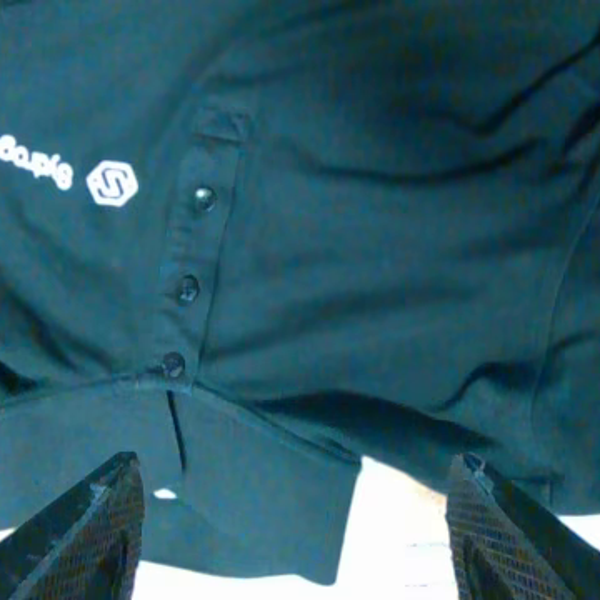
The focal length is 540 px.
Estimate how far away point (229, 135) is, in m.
0.28
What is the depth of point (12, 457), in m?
0.28
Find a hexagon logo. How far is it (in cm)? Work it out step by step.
Location: (110, 180)
Endpoints: (87, 183), (137, 183)
Size in pixels = 137 - 87 = 50 px
Real size ≈ 2.6 cm
Depth = focal length × real size / size in pixels = 540 × 2.6 / 50 = 28.1 cm
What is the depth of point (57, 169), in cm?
28.0
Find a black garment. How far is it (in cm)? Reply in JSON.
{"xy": [452, 240], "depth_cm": 26.6}
